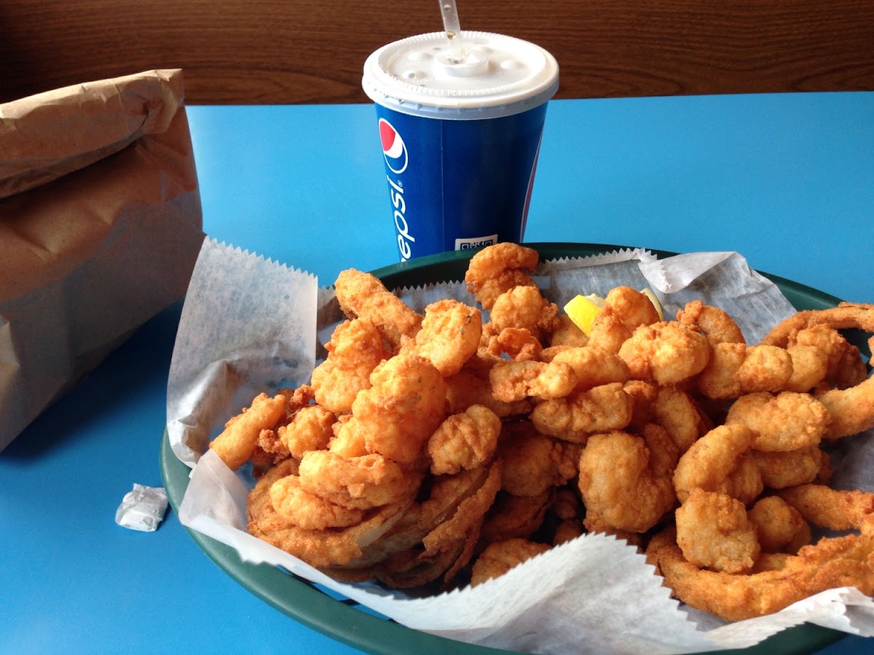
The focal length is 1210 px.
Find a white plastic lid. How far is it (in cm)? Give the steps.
Location: (462, 78)
Edges: (363, 76), (558, 76)
Apparent size = 558 - 363 = 195 px
True size: about 9.3 cm
Depth = focal length * true size / apparent size = 1210 * 9.3 / 195 = 57.7 cm
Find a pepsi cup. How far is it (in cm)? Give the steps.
Location: (459, 136)
Edges: (449, 249), (468, 31)
Apparent size = sqrt((468 - 449)^2 + (249 - 31)^2) = 219 px
True size: about 10.7 cm
Depth = focal length * true size / apparent size = 1210 * 10.7 / 219 = 59.1 cm
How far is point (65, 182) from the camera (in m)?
0.561
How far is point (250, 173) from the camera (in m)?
0.759
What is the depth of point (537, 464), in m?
0.478
